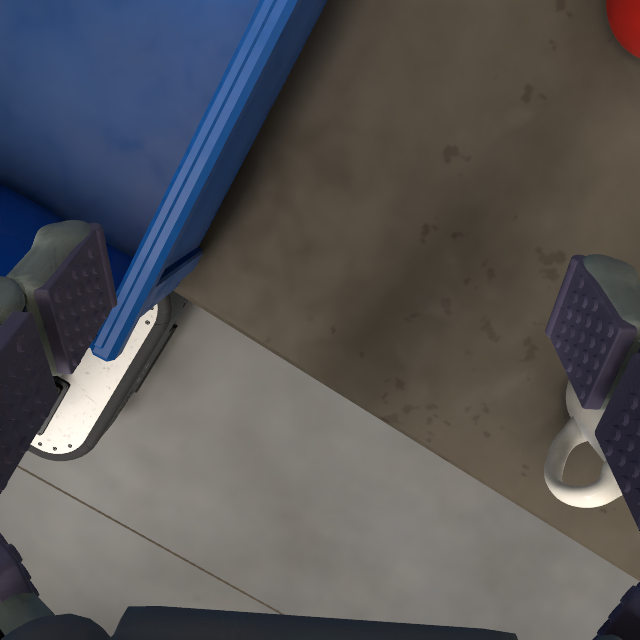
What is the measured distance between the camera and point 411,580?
1503 millimetres

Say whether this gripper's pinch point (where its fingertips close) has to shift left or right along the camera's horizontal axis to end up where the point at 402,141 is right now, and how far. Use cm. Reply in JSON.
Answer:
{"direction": "right", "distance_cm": 4.8}

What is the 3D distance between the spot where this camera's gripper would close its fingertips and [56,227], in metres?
0.063

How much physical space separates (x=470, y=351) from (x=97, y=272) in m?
0.312

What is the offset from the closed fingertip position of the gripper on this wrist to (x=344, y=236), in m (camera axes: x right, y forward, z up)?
(0.013, 0.242, 0.044)

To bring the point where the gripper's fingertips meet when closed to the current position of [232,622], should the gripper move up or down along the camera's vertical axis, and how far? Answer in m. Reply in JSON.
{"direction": "down", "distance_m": 0.039}

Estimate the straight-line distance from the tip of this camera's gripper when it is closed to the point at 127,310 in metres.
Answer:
0.156

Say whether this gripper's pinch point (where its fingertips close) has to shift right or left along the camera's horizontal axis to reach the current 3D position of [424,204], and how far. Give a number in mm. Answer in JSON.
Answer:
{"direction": "right", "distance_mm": 64}

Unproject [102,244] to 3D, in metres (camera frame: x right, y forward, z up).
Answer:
(-0.050, 0.133, 0.017)

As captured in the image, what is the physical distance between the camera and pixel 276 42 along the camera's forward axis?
235mm

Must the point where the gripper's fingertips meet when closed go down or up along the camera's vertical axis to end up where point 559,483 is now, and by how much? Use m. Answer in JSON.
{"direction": "down", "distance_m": 0.109}

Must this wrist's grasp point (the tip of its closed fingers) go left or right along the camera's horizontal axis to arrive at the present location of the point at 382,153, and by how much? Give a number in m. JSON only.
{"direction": "right", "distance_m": 0.036}

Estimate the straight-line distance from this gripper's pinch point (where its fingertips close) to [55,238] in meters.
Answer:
0.062

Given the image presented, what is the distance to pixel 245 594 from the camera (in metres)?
1.534

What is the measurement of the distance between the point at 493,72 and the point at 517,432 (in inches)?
9.49

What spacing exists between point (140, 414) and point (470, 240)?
118.2cm

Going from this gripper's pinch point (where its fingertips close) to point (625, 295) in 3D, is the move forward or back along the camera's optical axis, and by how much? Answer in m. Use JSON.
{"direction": "back", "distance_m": 0.022}

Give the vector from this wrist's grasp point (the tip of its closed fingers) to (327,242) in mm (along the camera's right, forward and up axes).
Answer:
(2, 244, 41)

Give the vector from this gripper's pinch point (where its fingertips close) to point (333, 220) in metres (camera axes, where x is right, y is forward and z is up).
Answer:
(0.006, 0.240, 0.054)

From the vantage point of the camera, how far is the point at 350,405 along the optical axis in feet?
4.500
